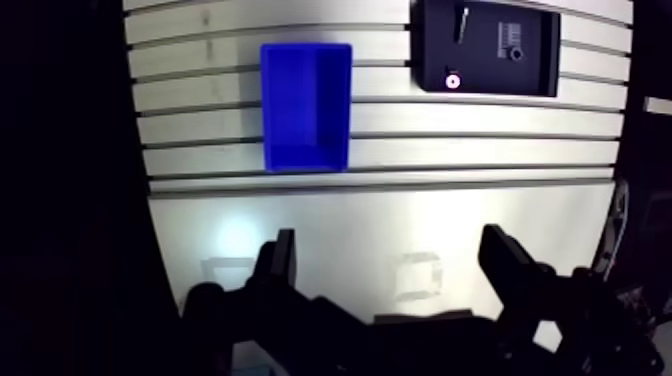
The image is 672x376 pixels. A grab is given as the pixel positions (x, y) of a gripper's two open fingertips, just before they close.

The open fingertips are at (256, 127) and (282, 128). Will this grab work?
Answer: Yes

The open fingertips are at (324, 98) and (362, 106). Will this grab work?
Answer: Yes

